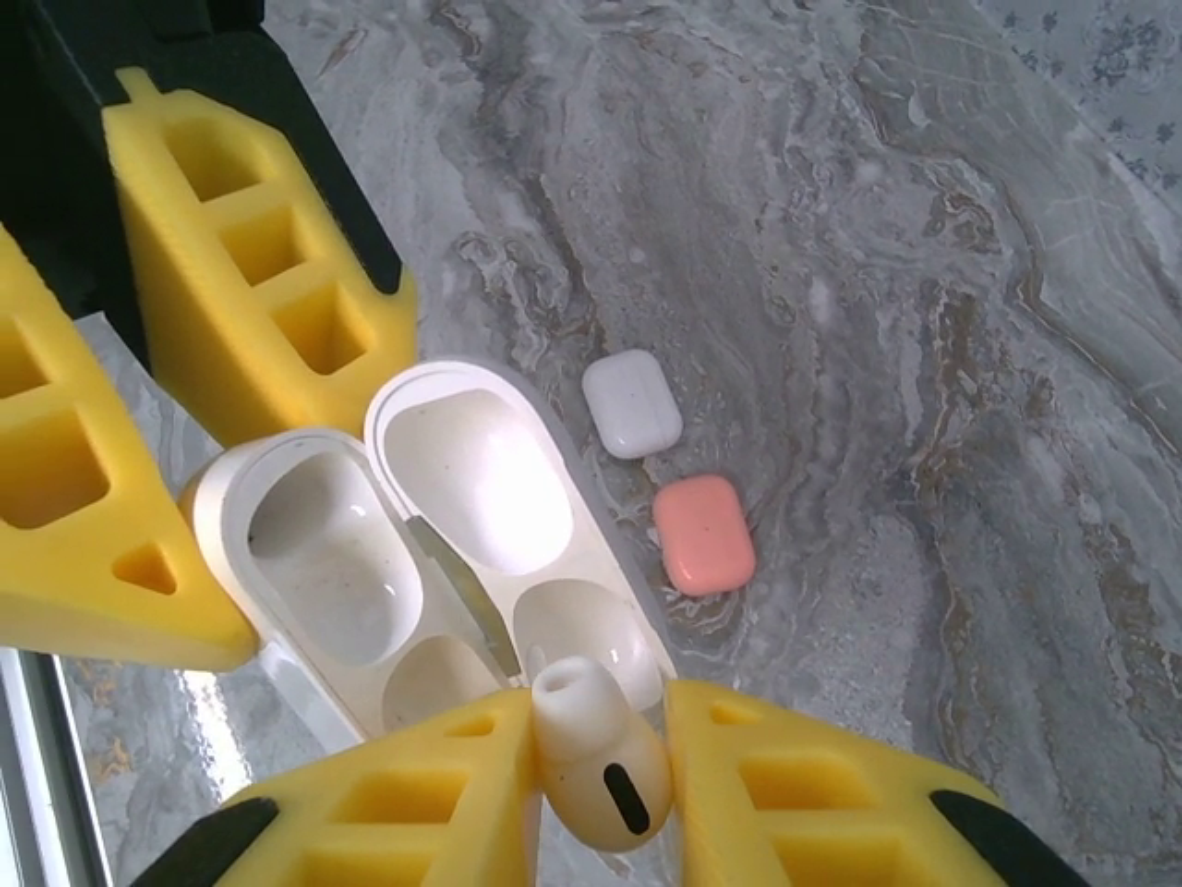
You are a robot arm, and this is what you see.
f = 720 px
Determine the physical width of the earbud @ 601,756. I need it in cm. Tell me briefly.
The true width of the earbud @ 601,756 is 1.4 centimeters.
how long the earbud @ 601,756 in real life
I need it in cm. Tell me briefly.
From one end to the other, the earbud @ 601,756 is roughly 2.2 centimeters.
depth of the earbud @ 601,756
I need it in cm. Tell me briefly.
In camera coordinates, the earbud @ 601,756 has a depth of 8.1 centimeters.
